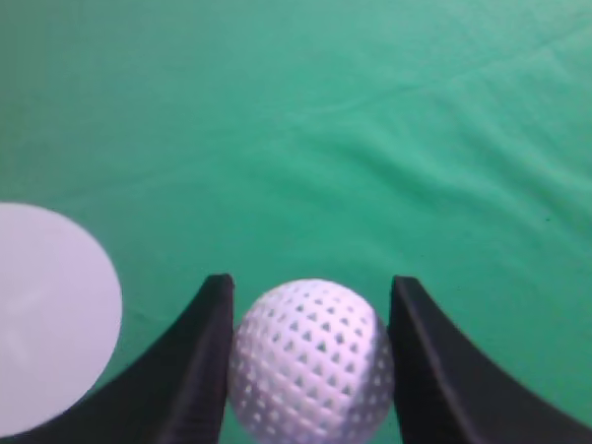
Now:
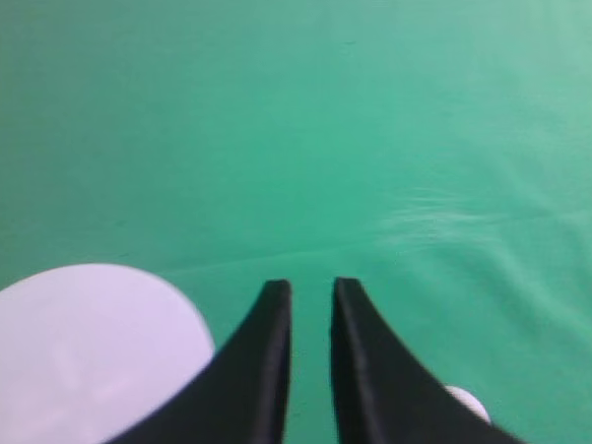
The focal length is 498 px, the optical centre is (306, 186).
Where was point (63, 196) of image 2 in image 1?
out of view
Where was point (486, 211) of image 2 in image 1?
[351, 99]
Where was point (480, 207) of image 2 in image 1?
[344, 96]
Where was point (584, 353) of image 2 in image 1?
[485, 210]
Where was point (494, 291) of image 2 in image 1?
[374, 169]
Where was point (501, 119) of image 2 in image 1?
[348, 12]
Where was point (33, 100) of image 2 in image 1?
out of view
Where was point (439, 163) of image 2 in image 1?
[293, 65]
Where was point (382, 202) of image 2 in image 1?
[244, 111]
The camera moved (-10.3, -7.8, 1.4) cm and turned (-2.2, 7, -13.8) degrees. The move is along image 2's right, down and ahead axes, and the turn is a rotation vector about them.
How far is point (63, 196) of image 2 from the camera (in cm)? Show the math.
Same point in image 1: out of view, so can't triangulate
Depth ~ 23.5 cm
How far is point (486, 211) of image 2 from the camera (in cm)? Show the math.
Same point in image 1: (351, 99)
Lens distortion: small
Without the rotation = (351, 99) rotated by (2.2, -7, 13.8) degrees = (312, 86)
Shift in x = 312 - 486 = -174 px
Pixels from centre = 312 - 306 = 6 px
Depth = (focal length * move right - pixels from centre * move ahead) / shift = (498 * (-10.3) - 6 * 1.4) / (-174) = (-5129.4 - 8.4) / (-174) = -5137.8 / (-174) = 29.5 cm
